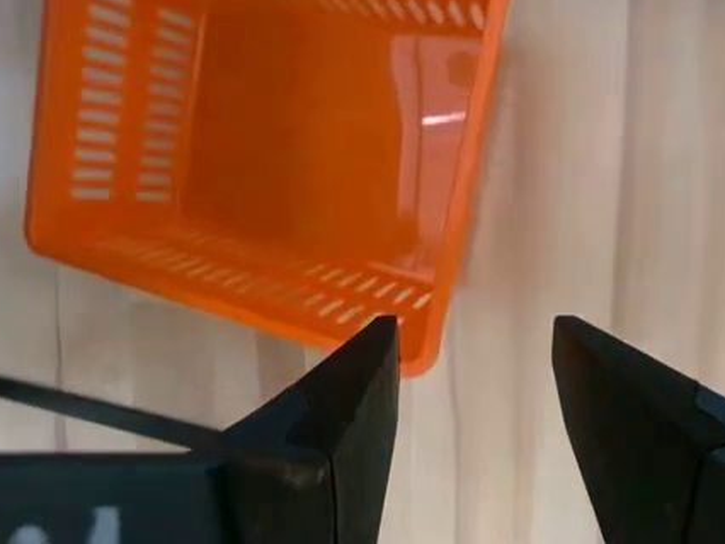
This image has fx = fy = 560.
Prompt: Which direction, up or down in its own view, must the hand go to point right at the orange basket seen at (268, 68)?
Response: up

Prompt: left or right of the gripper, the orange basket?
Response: left

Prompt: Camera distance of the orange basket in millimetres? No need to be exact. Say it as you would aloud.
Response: two hundred twenty-seven millimetres

